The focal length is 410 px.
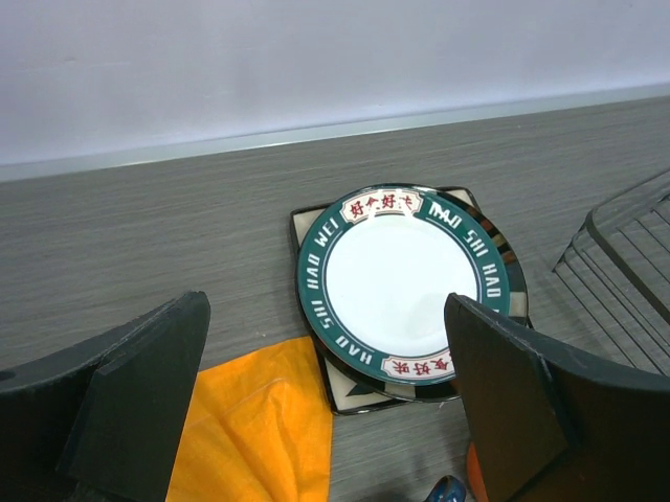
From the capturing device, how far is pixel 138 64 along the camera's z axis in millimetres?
402

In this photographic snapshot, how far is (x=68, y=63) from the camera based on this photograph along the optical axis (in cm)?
38.4

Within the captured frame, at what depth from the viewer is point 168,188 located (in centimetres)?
45.5

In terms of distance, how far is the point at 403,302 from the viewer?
388 mm

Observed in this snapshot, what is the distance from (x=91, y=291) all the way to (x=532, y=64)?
0.59 m

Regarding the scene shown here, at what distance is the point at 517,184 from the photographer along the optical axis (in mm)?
503

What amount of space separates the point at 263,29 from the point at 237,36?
27 mm

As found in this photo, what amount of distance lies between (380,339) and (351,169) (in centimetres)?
21.6

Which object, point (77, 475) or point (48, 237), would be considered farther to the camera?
point (48, 237)

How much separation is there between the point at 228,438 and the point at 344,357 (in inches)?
4.38

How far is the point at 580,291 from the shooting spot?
1.445 feet

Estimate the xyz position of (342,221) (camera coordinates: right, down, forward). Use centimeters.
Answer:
(0.7, -3.2, 41.2)

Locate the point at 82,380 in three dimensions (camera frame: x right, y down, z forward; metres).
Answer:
(-0.046, 0.023, 0.074)

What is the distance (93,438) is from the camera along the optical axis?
0.08 meters

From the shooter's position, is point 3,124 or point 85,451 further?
point 3,124

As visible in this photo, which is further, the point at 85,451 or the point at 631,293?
the point at 631,293

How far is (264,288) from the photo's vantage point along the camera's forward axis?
0.41 meters
